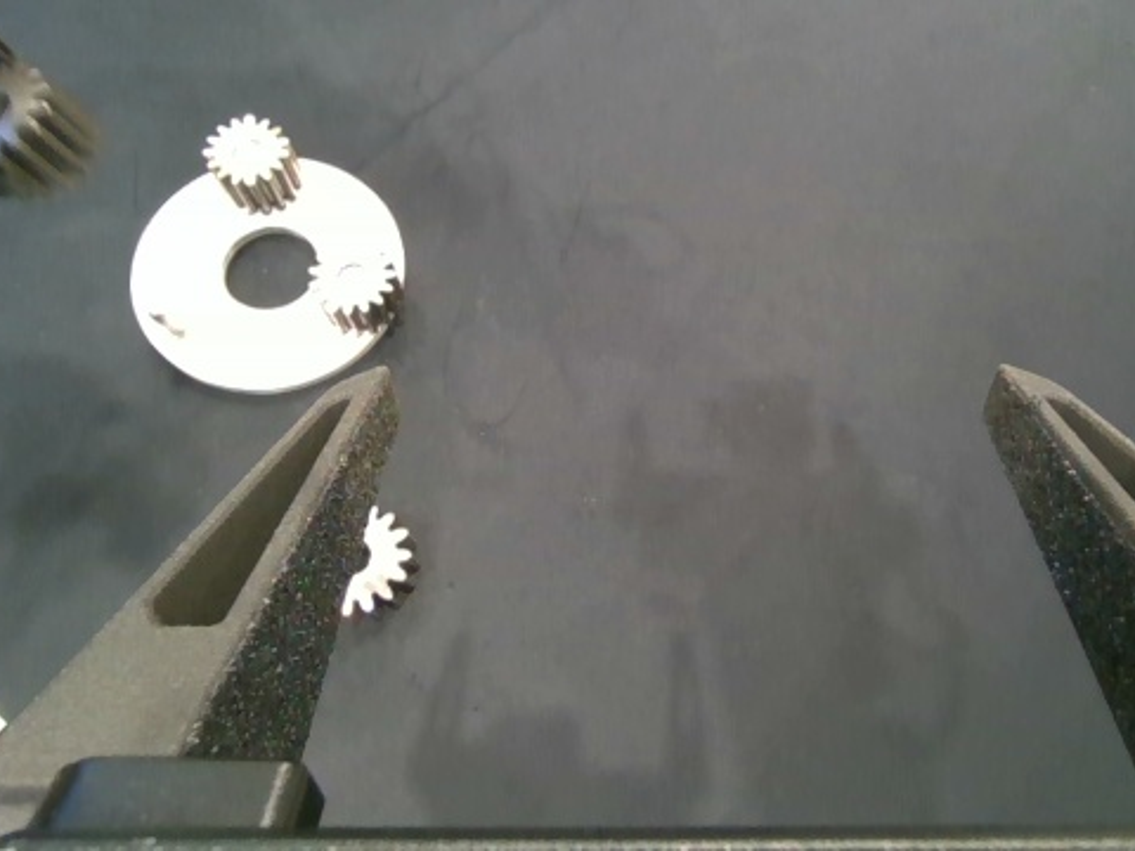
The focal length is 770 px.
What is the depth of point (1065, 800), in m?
0.37
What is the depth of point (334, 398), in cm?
11.5
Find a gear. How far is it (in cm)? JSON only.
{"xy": [379, 563], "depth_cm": 34.5}
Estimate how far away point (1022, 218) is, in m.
0.47
